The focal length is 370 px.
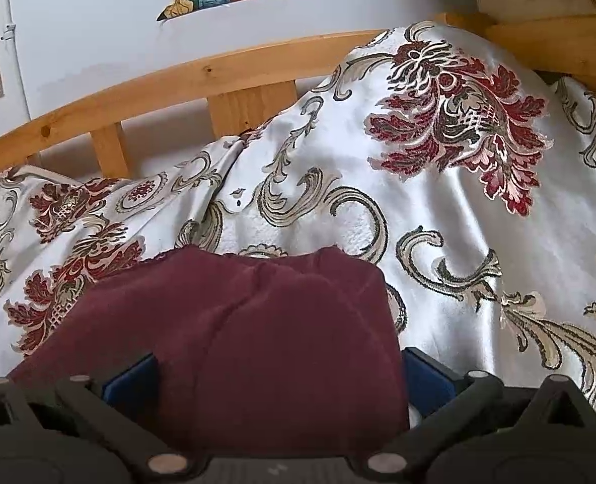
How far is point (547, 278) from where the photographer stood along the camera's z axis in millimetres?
164

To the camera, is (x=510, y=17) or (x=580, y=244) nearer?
(x=580, y=244)

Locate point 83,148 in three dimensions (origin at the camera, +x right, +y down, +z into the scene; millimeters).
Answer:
(-337, -155, 511)

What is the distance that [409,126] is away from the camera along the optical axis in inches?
10.15

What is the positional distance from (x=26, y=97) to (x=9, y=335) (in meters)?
0.489

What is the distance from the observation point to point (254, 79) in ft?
1.480

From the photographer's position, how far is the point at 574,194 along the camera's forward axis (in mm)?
194

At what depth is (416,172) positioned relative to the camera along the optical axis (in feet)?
0.767

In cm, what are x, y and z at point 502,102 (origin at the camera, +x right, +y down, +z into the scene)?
(15.9, -11.0, 24.5)

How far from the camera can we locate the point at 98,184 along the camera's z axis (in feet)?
1.570

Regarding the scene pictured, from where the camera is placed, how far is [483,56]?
0.269 meters

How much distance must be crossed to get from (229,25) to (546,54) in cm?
42.2

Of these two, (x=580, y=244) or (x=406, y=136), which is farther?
(x=406, y=136)

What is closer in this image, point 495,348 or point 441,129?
point 495,348

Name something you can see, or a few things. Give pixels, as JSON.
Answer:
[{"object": "maroon garment", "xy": [244, 334]}]

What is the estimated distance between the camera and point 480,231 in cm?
17.2

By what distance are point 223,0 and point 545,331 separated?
22.03 inches

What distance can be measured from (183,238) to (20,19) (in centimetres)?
60.3
